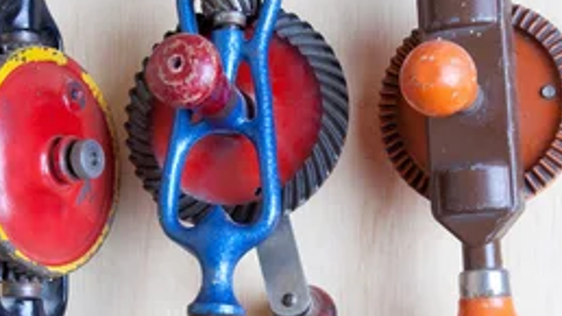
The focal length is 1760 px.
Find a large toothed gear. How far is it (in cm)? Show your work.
Pixel: (40, 162)
Edges: (29, 46), (53, 275)
Size in pixels = √((53 - 29)² + (275 - 46)²) = 230 px
True size ≈ 8.0 cm
Depth = focal length × true size / size in pixels = 1760 × 8.0 / 230 = 61.2 cm
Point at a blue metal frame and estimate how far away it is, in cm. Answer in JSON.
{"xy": [255, 127], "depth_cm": 60.9}
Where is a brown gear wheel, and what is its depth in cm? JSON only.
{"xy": [534, 107], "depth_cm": 64.2}
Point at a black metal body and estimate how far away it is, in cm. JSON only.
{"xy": [3, 33], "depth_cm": 62.3}
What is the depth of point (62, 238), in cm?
62.4
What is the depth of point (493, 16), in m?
0.615
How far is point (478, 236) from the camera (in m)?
0.615
